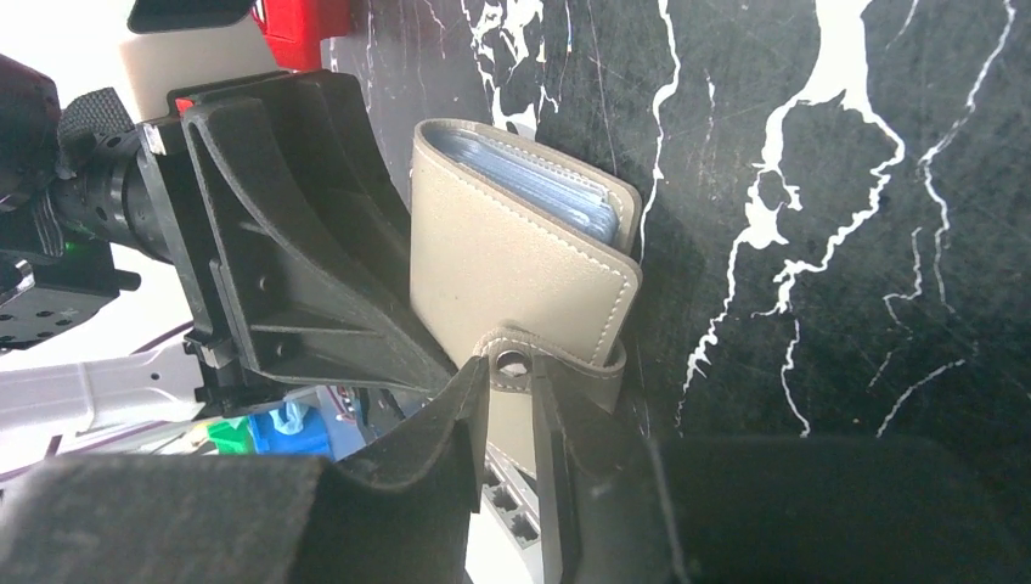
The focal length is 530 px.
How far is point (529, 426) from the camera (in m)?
0.167
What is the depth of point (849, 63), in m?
0.083
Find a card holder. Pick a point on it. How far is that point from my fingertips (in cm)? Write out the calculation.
Where the fingertips would meet: at (509, 365), depth ~ 14.9 cm
Card holder: at (524, 268), depth ~ 14.1 cm
Ahead = object depth - fingertip depth = 14.1 - 14.9 = -0.8 cm
Right of the fingertips ~ 0.4 cm
Down from the fingertips ~ -2.7 cm
Straight-line distance = sqrt(ahead**2 + right**2 + down**2) = sqrt((-0.8)**2 + 0.4**2 + (-2.7)**2) = 2.8 cm
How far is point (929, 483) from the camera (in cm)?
3.2
